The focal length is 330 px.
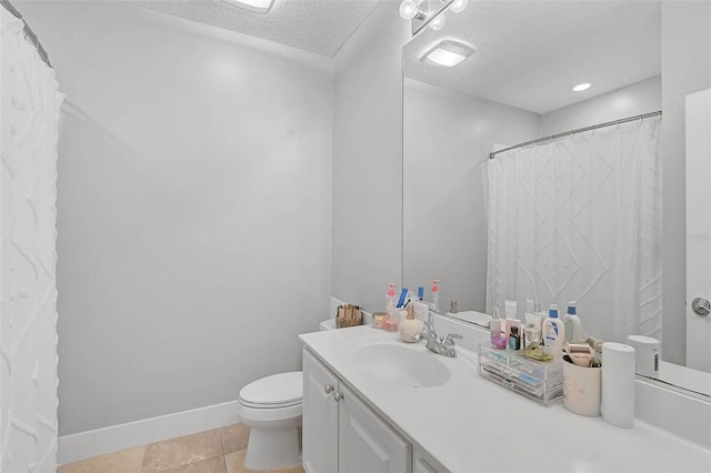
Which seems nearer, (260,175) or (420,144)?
(420,144)

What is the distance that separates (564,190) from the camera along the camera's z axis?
1.09 meters

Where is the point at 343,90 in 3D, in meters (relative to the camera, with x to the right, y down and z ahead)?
(-0.08, -1.05, 2.41)

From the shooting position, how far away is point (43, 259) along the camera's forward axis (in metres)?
1.36

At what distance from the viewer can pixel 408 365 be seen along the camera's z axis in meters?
1.45

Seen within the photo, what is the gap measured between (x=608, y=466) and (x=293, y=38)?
2.61m

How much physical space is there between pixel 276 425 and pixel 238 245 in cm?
112

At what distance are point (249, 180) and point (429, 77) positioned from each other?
1.32 m

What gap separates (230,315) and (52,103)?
1.44m

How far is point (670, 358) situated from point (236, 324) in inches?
84.4

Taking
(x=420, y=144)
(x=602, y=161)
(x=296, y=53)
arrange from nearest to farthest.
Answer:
(x=602, y=161) < (x=420, y=144) < (x=296, y=53)

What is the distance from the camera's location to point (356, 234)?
88.6 inches

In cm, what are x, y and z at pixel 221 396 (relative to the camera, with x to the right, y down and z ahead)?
(-88, 106, 220)

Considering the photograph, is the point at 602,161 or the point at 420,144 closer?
the point at 602,161

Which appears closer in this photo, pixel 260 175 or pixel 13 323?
pixel 13 323

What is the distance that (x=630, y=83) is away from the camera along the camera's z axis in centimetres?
93

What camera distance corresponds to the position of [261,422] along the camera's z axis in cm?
171

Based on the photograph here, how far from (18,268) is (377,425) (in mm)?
1304

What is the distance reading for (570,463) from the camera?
27.8 inches

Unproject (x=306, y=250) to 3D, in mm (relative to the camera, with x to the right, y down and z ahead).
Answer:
(-364, 102, 2467)

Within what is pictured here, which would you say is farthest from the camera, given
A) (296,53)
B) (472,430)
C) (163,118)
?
(296,53)

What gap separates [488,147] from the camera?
1393mm

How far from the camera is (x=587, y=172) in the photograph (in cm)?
103
